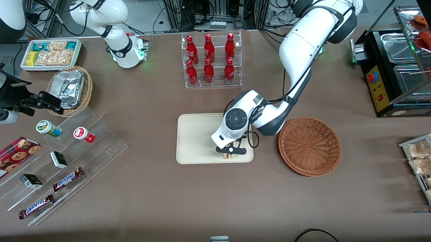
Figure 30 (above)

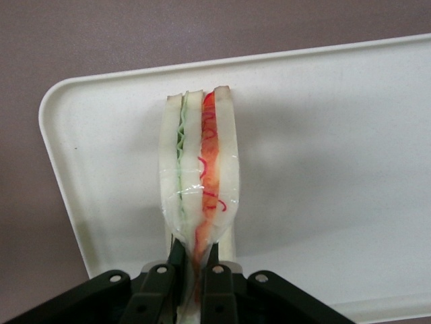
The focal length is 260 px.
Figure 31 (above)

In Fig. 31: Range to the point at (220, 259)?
137mm
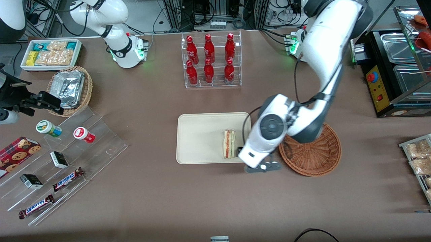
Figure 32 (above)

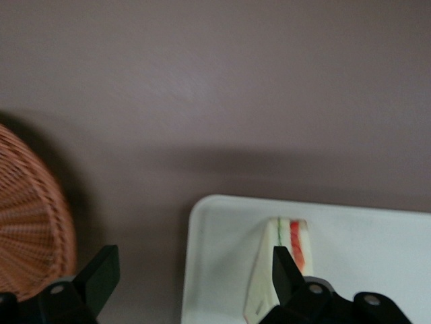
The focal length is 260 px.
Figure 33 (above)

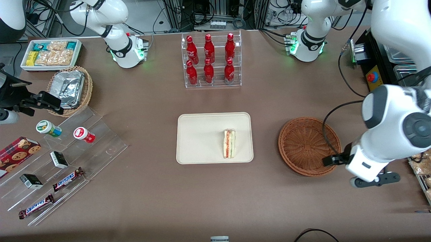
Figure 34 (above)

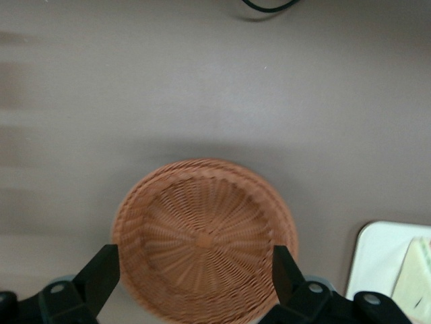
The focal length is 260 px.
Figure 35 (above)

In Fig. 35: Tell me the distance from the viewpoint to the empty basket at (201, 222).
442mm
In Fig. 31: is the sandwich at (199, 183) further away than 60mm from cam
yes
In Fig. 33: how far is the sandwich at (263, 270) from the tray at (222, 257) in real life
55mm
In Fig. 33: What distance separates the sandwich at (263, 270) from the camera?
333mm
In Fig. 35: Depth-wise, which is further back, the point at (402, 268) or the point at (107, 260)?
the point at (402, 268)
